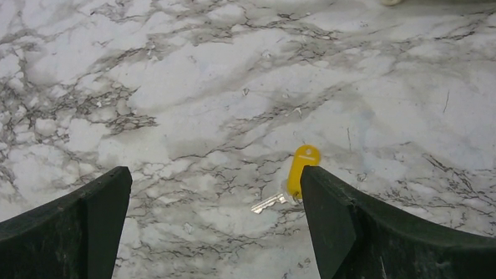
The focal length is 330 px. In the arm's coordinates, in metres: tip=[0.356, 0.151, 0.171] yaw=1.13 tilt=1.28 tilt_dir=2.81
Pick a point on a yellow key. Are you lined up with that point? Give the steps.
Yellow key: at (307, 154)
Going straight down, the gripper lands at: (281, 214)
Gap right in the image ≈ 0.028 m
Gap up in the image ≈ 0.050 m
Image right, in the arm's axes = (cos(yaw), sin(yaw)) = (cos(1.13), sin(1.13)) = (0.427, 0.904)
Image up, in the arm's axes = (-sin(yaw), cos(yaw)) = (-0.904, 0.427)
Move = gap right × image right + gap up × image up = 0.028 × (0.427, 0.904) + 0.050 × (-0.904, 0.427) = (-0.033, 0.047) m
New position = tip + move = (0.356, 0.151) + (-0.033, 0.047) = (0.323, 0.198) m
Distance to move = √((-0.033)² + 0.047²) = 0.057 m
Lined up (within 0.02 m)? 0.057 ≥ 0.02, so no
